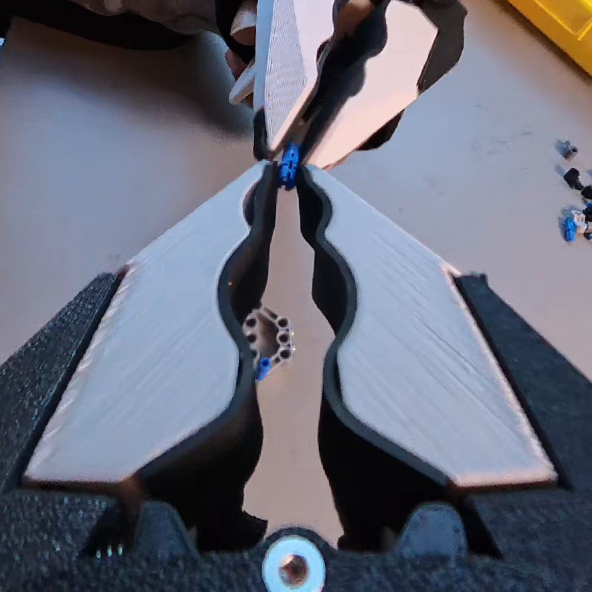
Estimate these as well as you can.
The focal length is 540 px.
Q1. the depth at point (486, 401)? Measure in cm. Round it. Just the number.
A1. 8

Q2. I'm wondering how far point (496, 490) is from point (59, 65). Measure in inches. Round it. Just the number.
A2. 14

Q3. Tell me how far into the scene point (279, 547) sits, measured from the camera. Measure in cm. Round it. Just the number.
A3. 6

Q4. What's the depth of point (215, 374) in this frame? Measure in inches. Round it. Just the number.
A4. 3

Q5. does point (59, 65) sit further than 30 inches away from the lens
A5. No

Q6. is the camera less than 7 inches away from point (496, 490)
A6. Yes

